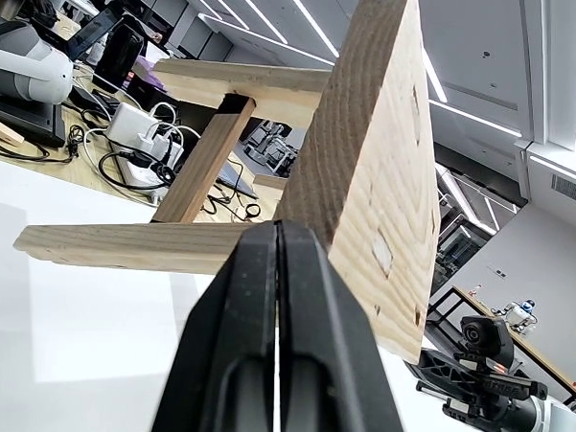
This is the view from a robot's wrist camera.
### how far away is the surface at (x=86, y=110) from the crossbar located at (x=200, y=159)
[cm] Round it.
It's about 61 cm.

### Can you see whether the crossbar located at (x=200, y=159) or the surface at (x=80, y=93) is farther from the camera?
The farther one is the surface at (x=80, y=93).

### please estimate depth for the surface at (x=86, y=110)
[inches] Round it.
It's 25 in away.

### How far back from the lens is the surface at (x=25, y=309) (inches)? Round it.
9 in from the camera.

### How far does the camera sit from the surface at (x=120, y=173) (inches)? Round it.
Looks like 20 in.

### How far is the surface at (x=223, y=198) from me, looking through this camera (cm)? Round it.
I'd estimate 78 cm.

